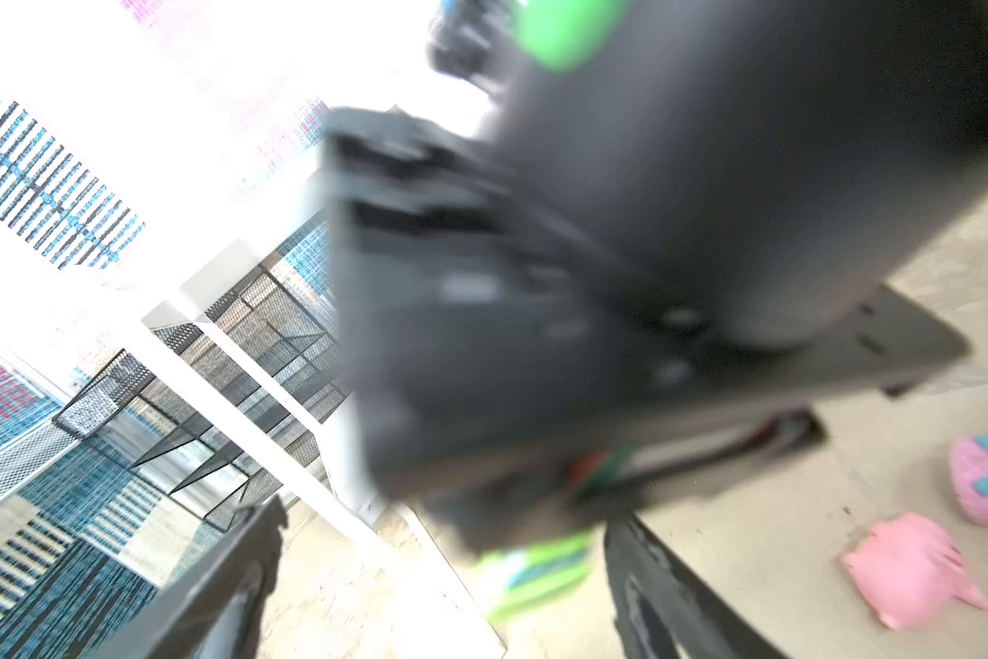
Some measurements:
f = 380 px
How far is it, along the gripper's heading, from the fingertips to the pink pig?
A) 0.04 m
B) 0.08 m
A) 0.04 m
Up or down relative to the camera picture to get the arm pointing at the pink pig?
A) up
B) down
B) down
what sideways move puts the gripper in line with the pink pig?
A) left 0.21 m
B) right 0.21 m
B) right 0.21 m
